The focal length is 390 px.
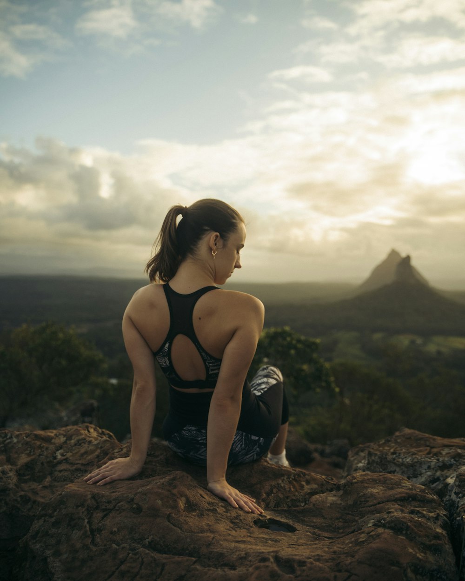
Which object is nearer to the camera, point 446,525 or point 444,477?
point 446,525

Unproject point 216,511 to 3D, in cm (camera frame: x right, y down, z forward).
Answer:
(-11, 156, 274)

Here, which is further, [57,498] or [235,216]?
[235,216]

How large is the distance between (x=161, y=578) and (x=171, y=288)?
6.22ft

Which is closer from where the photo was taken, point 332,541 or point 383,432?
point 332,541

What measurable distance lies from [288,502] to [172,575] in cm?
153

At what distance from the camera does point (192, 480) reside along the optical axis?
9.53 ft

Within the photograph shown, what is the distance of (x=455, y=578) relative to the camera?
7.02 ft

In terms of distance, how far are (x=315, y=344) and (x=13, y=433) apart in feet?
40.6

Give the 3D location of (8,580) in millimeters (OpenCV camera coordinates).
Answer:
(-1468, 1900, 2545)

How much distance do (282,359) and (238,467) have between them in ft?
37.3

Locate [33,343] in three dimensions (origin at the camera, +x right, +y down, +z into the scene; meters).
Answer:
(-11.41, 3.03, 22.28)

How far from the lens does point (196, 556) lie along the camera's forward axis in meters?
2.20

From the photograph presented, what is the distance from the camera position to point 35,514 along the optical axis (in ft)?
10.2

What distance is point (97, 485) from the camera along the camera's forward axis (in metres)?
2.93

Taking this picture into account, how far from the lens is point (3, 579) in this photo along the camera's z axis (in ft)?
8.46

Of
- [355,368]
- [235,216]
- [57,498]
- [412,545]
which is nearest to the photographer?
[412,545]

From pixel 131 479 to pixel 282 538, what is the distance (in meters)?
1.29

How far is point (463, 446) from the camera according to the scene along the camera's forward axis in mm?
3787

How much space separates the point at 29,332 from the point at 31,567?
23999 millimetres

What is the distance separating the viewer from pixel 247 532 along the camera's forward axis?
8.38 feet

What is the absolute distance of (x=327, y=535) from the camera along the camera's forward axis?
8.78 ft

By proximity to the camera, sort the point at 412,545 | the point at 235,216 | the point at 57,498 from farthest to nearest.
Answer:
the point at 235,216, the point at 57,498, the point at 412,545
